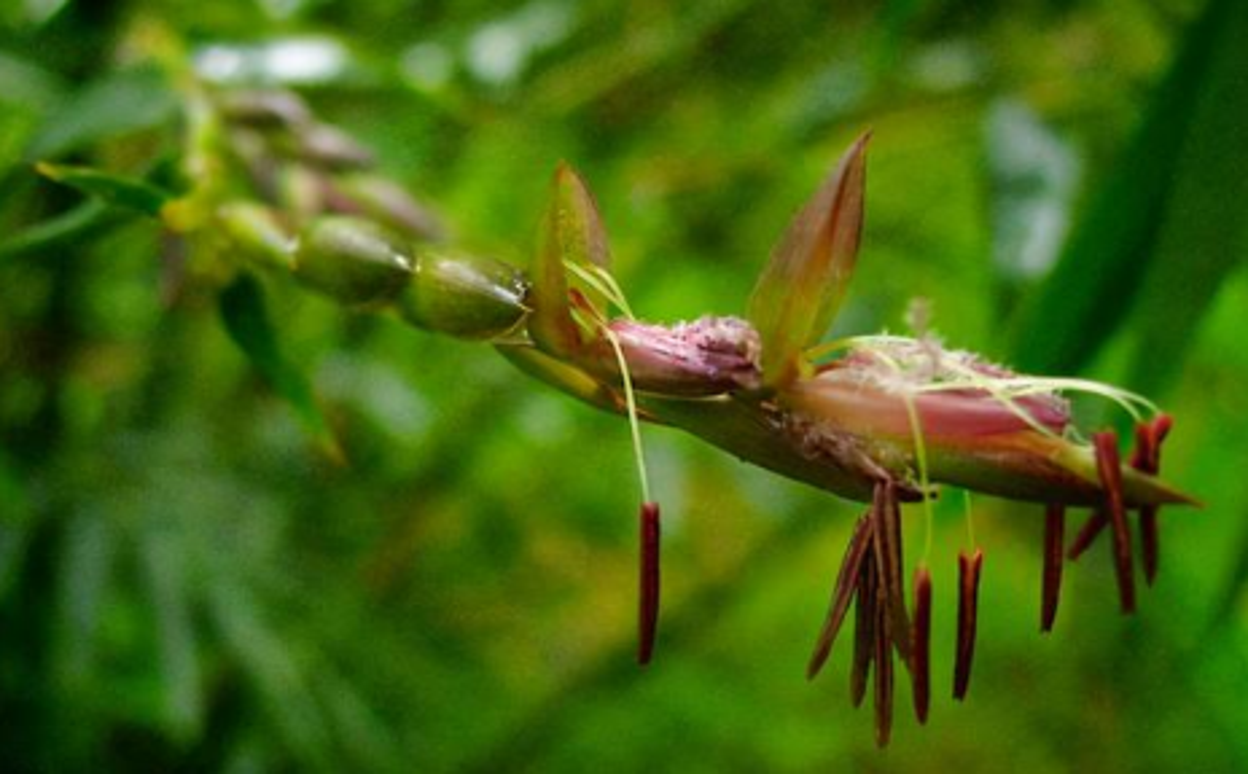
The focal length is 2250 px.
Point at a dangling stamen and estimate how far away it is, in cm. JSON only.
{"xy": [644, 503], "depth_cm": 9.9}
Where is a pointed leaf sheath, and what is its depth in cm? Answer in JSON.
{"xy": [810, 267], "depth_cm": 9.8}
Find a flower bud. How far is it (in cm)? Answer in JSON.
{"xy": [463, 296], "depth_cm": 10.6}
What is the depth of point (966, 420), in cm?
9.8
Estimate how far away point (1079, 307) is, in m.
0.13
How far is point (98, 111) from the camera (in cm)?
14.5
